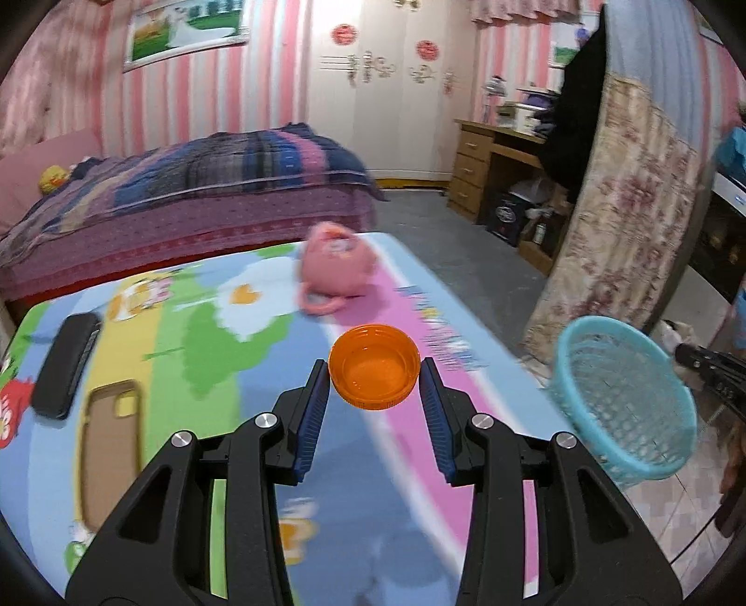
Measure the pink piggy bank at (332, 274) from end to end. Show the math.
Physical size: about 9.6 cm
Opposite edges: (319, 314), (349, 229)
Apparent size = sqrt((349 - 319)^2 + (314 - 229)^2) = 90 px
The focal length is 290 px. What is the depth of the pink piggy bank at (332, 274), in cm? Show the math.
Distance = focal length * physical size / apparent size = 290 * 9.6 / 90 = 30.9 cm
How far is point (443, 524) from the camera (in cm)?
14.3
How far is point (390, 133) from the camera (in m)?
2.204
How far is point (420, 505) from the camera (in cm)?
15.6
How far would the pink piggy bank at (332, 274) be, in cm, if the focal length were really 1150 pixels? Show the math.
Distance = focal length * physical size / apparent size = 1150 * 9.6 / 90 = 122.7 cm
